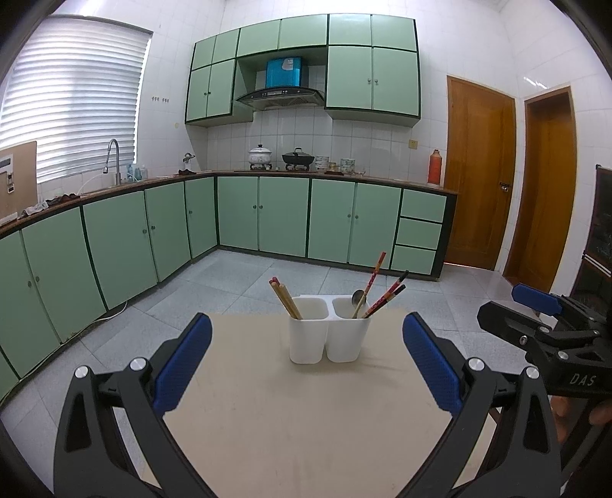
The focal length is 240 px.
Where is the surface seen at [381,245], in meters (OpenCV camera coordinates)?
(0.614, -0.048, 1.884)

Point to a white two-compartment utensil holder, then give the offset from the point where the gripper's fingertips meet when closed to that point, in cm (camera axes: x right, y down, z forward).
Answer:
[329,332], offset (4.0, 11.2, 27.6)

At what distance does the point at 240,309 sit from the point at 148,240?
2.681 feet

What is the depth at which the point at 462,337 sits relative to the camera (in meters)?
1.17

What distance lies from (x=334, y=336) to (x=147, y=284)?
61.27 inches

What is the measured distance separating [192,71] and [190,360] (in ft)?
9.74

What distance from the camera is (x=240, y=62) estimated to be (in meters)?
1.77

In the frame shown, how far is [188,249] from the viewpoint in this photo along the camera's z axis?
1848 mm

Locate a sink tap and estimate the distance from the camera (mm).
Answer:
[117, 163], 1300 mm

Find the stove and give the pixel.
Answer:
(298, 167)

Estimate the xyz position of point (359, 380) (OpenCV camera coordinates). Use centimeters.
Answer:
(9.8, 24.6, 39.0)

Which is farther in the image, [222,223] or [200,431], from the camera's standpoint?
[222,223]

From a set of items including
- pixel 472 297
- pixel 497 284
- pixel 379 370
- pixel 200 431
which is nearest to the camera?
pixel 200 431

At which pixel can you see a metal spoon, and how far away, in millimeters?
[358, 298], 445 millimeters

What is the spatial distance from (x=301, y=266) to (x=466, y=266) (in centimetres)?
186.1

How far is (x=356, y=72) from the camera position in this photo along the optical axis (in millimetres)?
1508

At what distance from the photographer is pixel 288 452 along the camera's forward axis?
248mm

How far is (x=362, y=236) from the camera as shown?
1905mm

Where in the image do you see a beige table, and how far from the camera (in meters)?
(306, 413), 0.320 meters

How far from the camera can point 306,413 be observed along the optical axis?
321 millimetres

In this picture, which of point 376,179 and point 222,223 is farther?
point 222,223

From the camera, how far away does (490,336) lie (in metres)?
1.13
